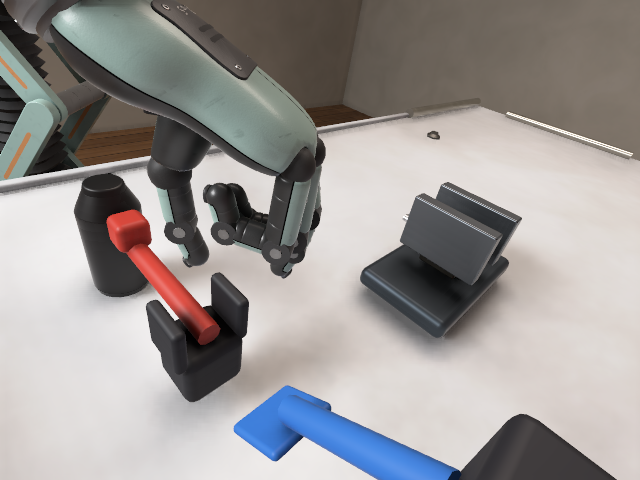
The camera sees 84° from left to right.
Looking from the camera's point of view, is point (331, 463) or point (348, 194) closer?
point (331, 463)

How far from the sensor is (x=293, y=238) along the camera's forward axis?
0.571 feet

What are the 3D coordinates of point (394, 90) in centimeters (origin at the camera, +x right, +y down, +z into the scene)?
(77.9, -156.3, 371.2)

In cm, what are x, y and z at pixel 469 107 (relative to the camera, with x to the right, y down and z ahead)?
(72.1, -63.9, 171.4)

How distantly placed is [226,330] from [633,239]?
3.185ft

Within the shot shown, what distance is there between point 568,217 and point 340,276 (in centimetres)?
67.2

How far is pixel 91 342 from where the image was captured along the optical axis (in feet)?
1.30

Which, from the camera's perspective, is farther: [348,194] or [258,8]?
[258,8]

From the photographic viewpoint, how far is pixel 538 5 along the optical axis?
105.18 inches

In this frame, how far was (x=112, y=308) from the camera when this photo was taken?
0.44 m

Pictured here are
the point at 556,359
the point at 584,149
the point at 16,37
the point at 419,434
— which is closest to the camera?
the point at 419,434

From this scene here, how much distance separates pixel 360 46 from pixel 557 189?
11.216 ft

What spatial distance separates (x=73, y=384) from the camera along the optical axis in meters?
0.36

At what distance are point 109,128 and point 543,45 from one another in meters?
3.32

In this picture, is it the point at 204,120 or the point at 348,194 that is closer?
the point at 204,120

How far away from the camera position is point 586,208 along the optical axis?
0.94m

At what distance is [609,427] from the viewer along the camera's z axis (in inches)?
16.42

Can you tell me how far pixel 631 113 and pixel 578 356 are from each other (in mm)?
2915

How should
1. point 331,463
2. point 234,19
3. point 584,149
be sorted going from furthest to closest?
1. point 234,19
2. point 584,149
3. point 331,463

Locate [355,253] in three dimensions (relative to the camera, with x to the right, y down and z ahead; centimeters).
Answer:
(6.1, 2.3, 61.1)

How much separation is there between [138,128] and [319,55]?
1.94m

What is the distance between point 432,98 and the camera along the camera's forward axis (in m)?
3.46

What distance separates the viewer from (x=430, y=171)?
970 mm
